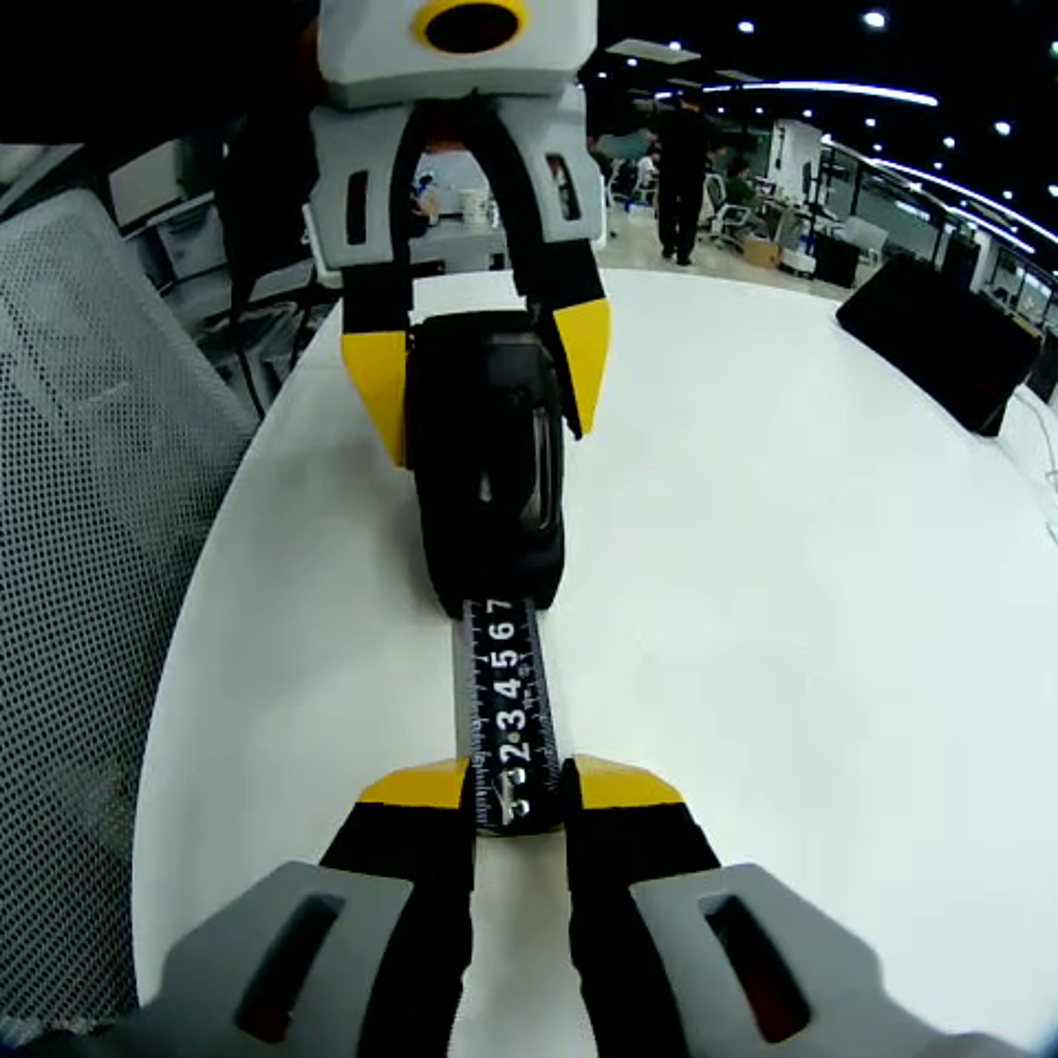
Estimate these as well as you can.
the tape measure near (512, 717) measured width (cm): 2.2
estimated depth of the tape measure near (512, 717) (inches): 4.9
